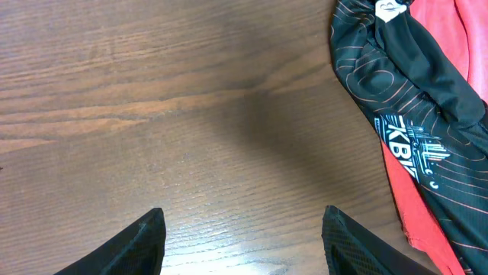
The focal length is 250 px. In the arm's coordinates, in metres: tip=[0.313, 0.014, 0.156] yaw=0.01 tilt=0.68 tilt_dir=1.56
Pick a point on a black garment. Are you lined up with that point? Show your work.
Black garment: pixel (421, 105)
Going straight down, the gripper lands at: (239, 210)
Error right in the image ≈ 0.182 m
Error up in the image ≈ 0.102 m
Image right, in the arm's axes = (cos(yaw), sin(yaw)) = (cos(0.01), sin(0.01)) = (1.000, 0.010)
Image up, in the arm's axes = (-sin(yaw), cos(yaw)) = (-0.010, 1.000)
Move = error right × image right + error up × image up = 0.182 × (1.000, 0.010) + 0.102 × (-0.010, 1.000) = (0.181, 0.104) m
Goal = tip + move = (0.313, 0.014) + (0.181, 0.104) = (0.494, 0.118) m
Distance to move = √(0.181² + 0.104²) = 0.209 m
Lined up (within 0.02 m)? 0.209 ≥ 0.02, so no
